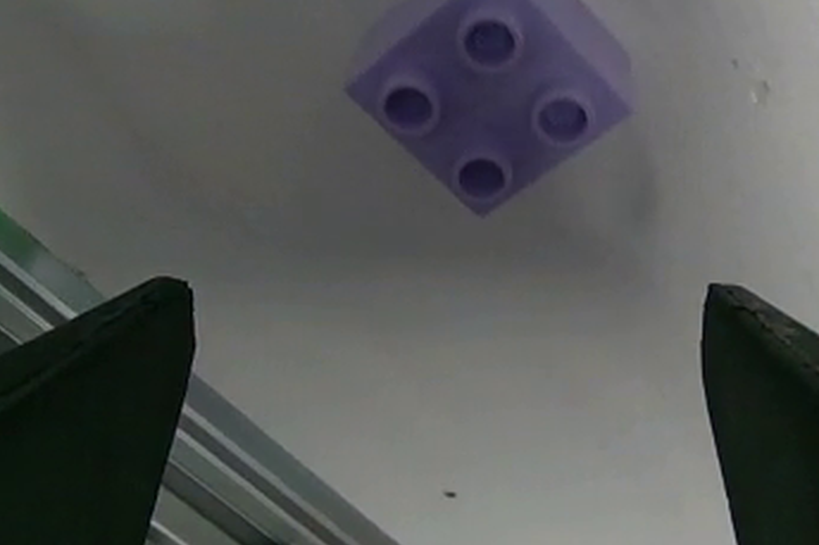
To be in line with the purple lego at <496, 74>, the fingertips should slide 0.8 cm right.
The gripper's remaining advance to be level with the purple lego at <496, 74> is 1.7 cm.
